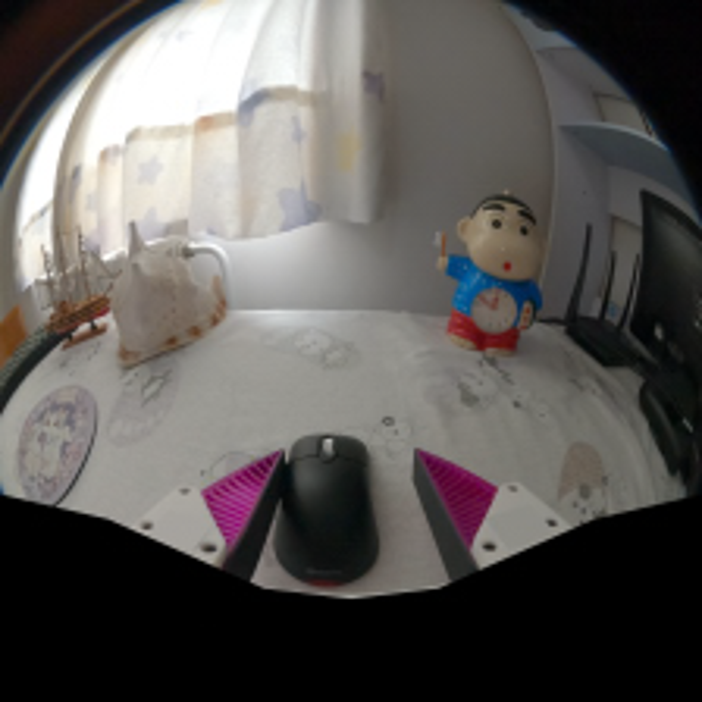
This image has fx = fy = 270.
Need the farther of pixel (452,205) and pixel (575,405) from the camera.
Answer: pixel (452,205)
Tell me the distance from the viewpoint to pixel (477,192). Use m.
Answer: 0.540 m
I'd like the distance from the camera to pixel (252,258). Use m.
Answer: 0.644 m
Can you tell if pixel (405,465) is closer to the camera than pixel (340,236)? Answer yes or no.
Answer: yes
How distant is pixel (477,192) from pixel (405,465) (m)?
Answer: 0.642 m
Check: pixel (477,371) nearer than 0.2 m to camera? Answer yes or no.
Answer: no
how far between pixel (575,405) and pixel (452,205)
Use m.
Answer: 0.525 m
